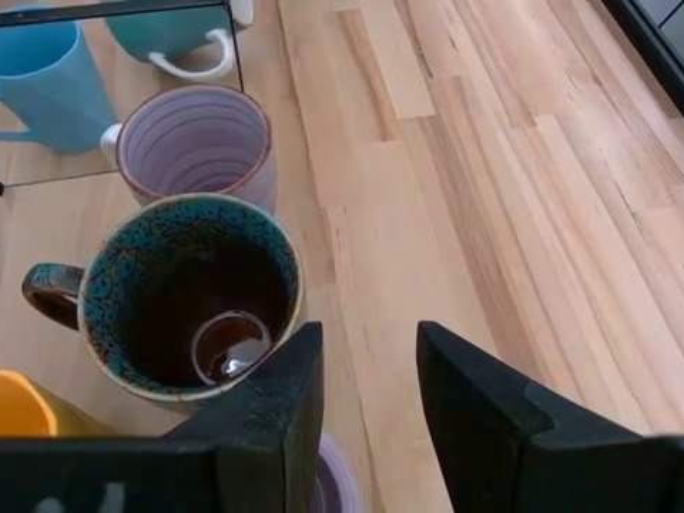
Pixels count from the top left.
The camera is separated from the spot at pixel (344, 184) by 425 mm.
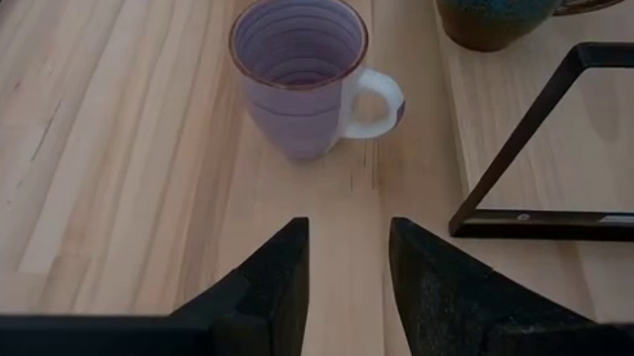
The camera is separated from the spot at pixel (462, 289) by 68 mm.
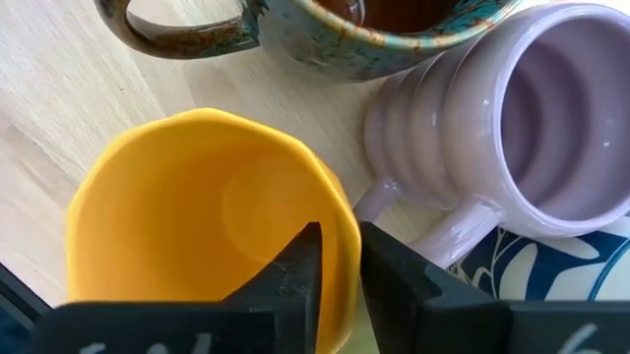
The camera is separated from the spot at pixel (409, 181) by 155 mm.
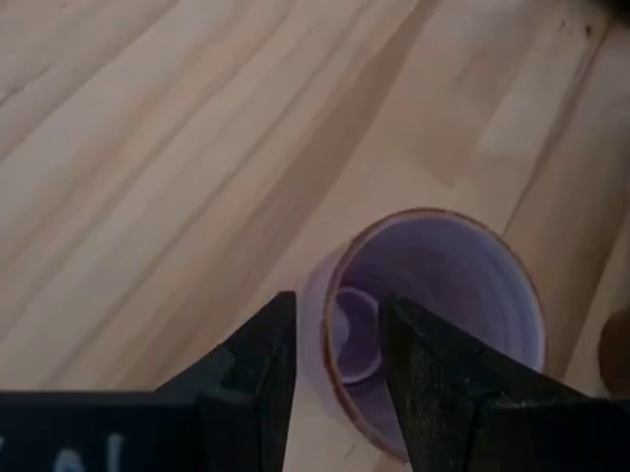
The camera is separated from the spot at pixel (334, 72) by 271 mm.
